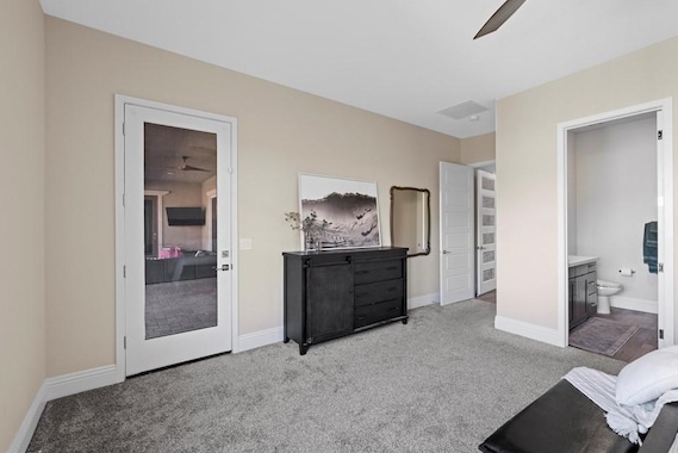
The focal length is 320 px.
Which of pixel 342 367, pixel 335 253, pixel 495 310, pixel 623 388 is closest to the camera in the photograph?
pixel 623 388

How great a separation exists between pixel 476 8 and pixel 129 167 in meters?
2.99

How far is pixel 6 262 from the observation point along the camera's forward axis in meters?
1.70

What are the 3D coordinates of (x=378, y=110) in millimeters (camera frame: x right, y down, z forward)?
(550, -1605, 4359)

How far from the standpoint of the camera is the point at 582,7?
223 cm

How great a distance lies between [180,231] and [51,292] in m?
0.97

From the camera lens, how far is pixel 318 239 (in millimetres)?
3806

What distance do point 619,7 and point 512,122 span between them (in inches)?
60.4

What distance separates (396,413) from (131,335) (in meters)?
2.23

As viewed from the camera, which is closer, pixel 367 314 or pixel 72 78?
pixel 72 78

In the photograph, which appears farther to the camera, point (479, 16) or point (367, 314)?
point (367, 314)

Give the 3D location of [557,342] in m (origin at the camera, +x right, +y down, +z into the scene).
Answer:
(2.31, 1.23, 3.34)

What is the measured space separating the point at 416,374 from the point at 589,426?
152 centimetres

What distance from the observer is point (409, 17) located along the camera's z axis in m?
2.36

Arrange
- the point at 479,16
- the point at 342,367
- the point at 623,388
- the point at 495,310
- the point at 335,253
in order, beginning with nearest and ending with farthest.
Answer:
the point at 623,388, the point at 479,16, the point at 342,367, the point at 335,253, the point at 495,310

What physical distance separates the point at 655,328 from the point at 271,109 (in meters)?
5.31

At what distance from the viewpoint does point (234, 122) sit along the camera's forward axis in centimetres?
325

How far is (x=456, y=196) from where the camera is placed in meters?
5.22

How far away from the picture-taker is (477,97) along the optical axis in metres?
3.82

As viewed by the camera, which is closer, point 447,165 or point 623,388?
point 623,388

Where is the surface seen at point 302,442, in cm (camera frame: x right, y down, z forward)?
(-21, 127, 193)

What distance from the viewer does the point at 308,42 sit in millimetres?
2735

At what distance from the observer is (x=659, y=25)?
2.44 metres
